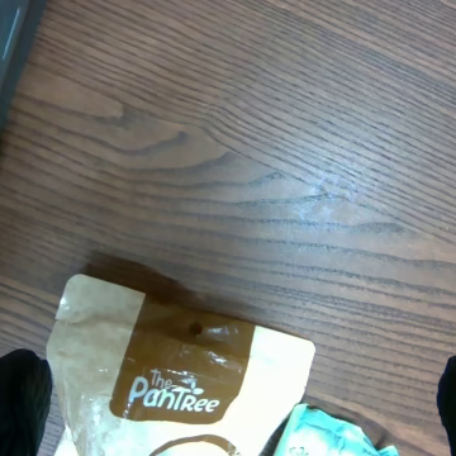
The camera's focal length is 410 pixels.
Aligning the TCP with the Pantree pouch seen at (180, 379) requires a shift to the left.
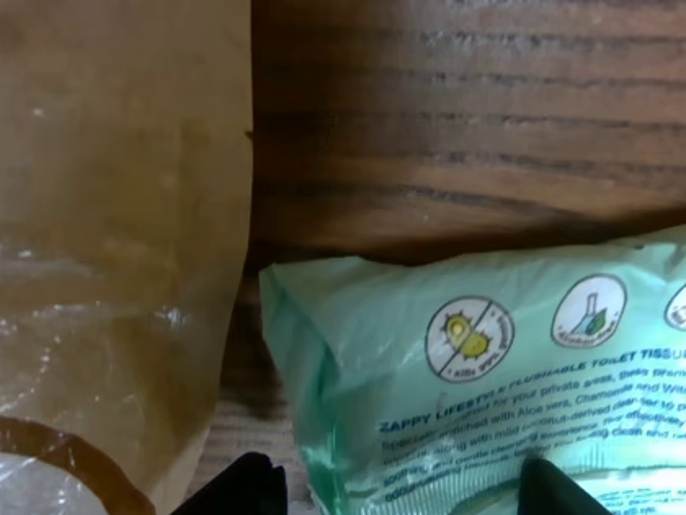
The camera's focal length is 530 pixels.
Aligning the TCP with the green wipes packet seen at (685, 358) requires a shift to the right.
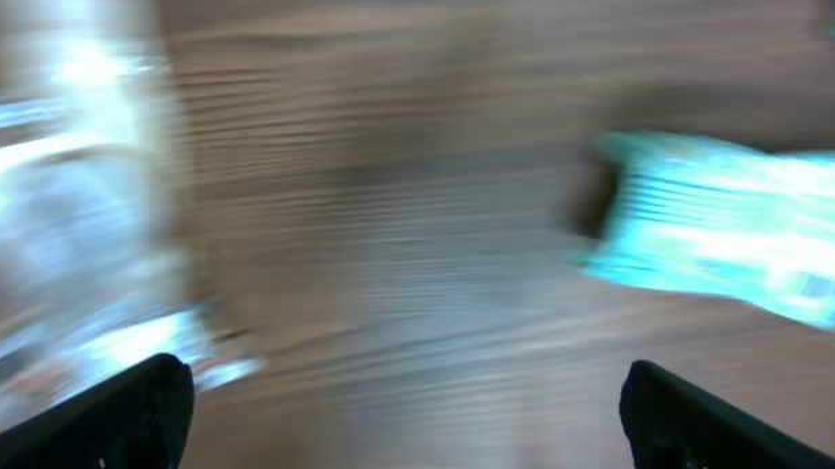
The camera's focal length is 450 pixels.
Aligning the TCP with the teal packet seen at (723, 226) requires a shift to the right.
